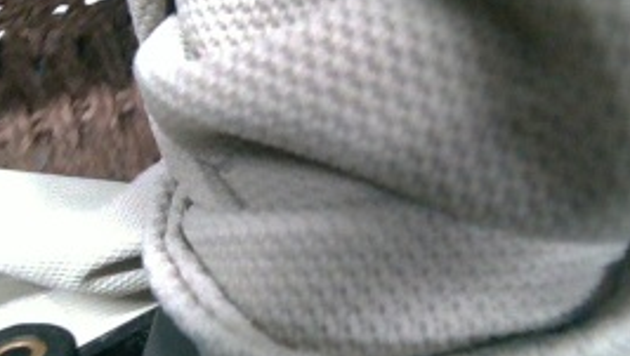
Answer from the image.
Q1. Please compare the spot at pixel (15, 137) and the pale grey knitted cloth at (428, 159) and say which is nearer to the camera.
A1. The closer one is the pale grey knitted cloth at (428, 159).

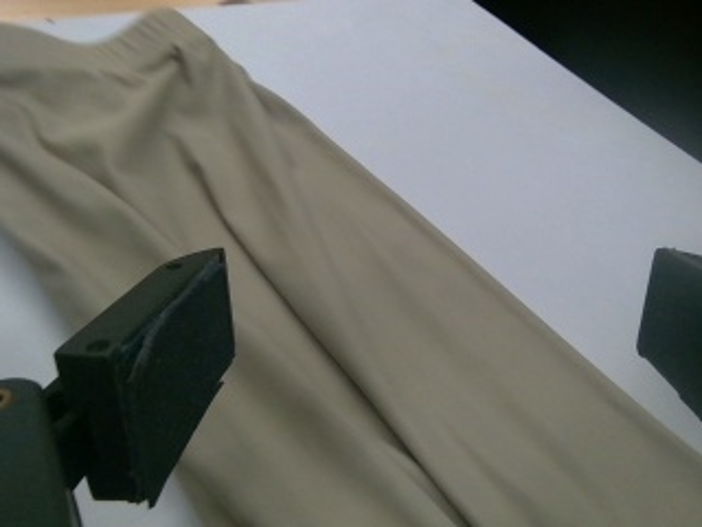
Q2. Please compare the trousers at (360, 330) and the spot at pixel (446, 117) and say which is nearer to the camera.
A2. The closer one is the trousers at (360, 330).

